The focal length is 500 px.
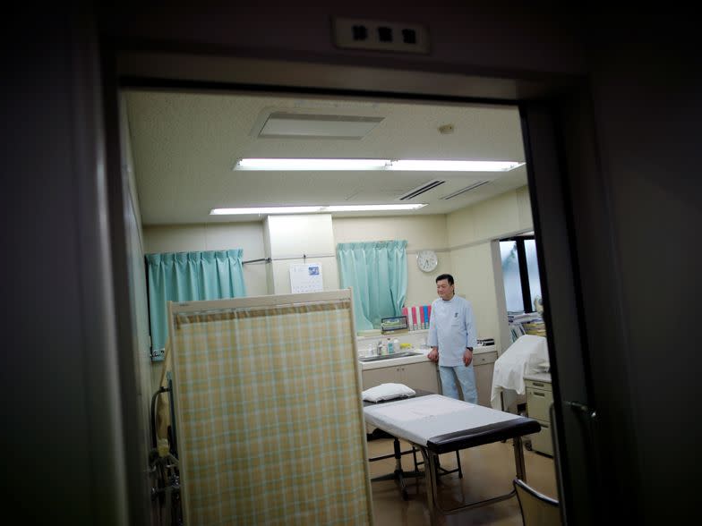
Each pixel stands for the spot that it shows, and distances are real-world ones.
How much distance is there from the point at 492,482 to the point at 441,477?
1.46 ft

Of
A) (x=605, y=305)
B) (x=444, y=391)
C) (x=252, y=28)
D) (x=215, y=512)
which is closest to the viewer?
(x=252, y=28)

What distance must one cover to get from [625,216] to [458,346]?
3.79 m

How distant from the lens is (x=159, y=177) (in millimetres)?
3613

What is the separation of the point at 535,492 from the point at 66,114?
186 centimetres

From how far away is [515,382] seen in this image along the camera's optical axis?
468cm

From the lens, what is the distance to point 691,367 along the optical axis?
151 centimetres

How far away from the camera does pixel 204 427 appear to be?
6.61 ft

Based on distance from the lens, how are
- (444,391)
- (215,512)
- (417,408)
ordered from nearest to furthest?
(215,512), (417,408), (444,391)

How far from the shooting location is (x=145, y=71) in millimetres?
1208

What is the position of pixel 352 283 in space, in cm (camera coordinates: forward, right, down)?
(595, 2, 24)

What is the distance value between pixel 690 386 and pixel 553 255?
0.55 m

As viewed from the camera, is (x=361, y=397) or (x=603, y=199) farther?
(x=361, y=397)

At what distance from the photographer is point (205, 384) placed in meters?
2.04

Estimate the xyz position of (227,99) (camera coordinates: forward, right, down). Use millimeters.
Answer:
(2418, -591, -785)

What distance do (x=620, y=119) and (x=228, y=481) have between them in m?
1.92

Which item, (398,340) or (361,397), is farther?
(398,340)

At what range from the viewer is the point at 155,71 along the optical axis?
1212mm

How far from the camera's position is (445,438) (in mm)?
2883

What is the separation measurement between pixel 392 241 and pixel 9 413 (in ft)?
17.9

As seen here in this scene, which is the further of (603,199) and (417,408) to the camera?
(417,408)

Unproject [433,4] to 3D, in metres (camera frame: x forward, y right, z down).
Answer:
(1.36, 0.22, -0.70)

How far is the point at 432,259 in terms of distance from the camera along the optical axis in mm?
6418
